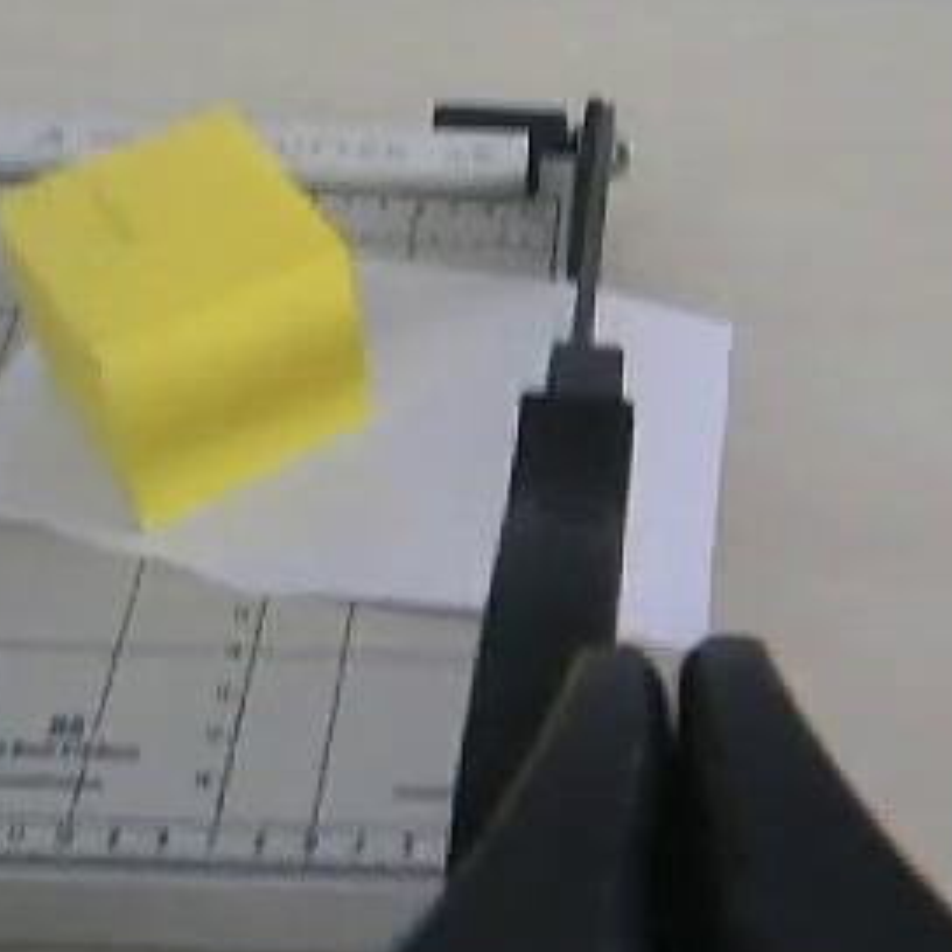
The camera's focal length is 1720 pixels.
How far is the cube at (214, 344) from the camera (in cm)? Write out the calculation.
Physical size ≈ 8.5 cm
Edge pixels: (117, 149), (278, 471)
Size in the image = √((278 − 117)² + (471 − 149)²) = 360 px
Distance from the camera = focal length × physical size ÷ size in the image = 1720 × 8.5 ÷ 360 = 40.6 cm
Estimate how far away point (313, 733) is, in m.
0.371
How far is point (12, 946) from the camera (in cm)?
37.4
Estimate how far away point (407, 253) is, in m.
0.472
